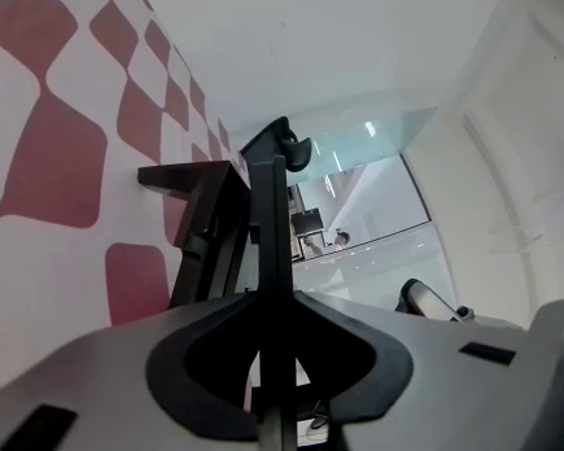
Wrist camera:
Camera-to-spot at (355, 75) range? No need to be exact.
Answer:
944mm
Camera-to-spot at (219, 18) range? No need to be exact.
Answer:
512mm
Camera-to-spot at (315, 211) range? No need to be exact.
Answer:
3037mm
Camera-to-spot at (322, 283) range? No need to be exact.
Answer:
2065mm
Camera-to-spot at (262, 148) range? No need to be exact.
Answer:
932mm
